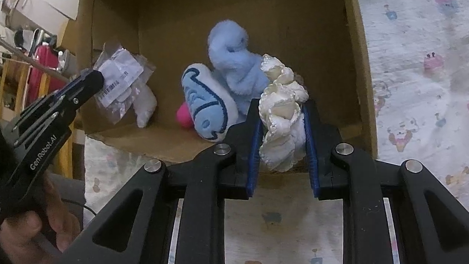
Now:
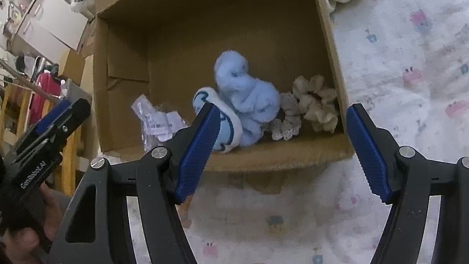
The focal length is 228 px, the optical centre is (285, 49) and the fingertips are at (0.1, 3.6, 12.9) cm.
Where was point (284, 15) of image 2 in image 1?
out of view
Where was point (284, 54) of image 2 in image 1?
[292, 27]
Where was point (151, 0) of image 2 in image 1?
out of view
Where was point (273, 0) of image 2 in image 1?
out of view
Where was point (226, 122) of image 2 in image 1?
[218, 107]
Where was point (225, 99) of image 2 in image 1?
[220, 78]
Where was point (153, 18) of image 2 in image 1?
out of view
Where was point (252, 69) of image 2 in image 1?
[252, 44]
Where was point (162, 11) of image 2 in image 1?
out of view
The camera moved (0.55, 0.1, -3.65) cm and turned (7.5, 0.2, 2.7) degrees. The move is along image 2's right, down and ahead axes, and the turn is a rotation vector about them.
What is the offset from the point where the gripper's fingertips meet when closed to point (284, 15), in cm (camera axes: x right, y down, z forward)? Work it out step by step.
Same point in image 1: out of view, so can't triangulate
Depth by eye ≈ 26.3 cm
Right of the camera = (x - centre x) × depth / focal length = (284 - 285) × 26.3 / 228 = -0.1 cm
Down from the camera = (y - centre y) × depth / focal length = (15 - 49) × 26.3 / 228 = -3.9 cm
From the fingertips = (right, down, depth) - fingertips = (-0.1, -3.9, 26.3) - (0.1, 3.6, 12.9) = (-0.2, -7.5, 13.4) cm
Between the fingers? no
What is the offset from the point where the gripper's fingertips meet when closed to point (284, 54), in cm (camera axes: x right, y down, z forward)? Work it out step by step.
Same point in image 1: (292, 27)
Lens distortion: small
With the camera's turn undone = (292, 27) rotated by (-7.5, -0.2, -2.7) degrees = (291, 57)
Disparity in x = 291 - 284 = 7 px, too small to triangulate
Depth by eye ≈ 25.4 cm
Right of the camera = (x - centre x) × depth / focal length = (284 - 285) × 25.4 / 228 = -0.1 cm
Down from the camera = (y - centre y) × depth / focal length = (54 - 49) × 25.4 / 228 = 0.6 cm
From the fingertips = (right, down, depth) - fingertips = (-0.1, 0.6, 25.4) - (0.1, 3.6, 12.9) = (-0.2, -3.0, 12.5) cm
Between the fingers? no
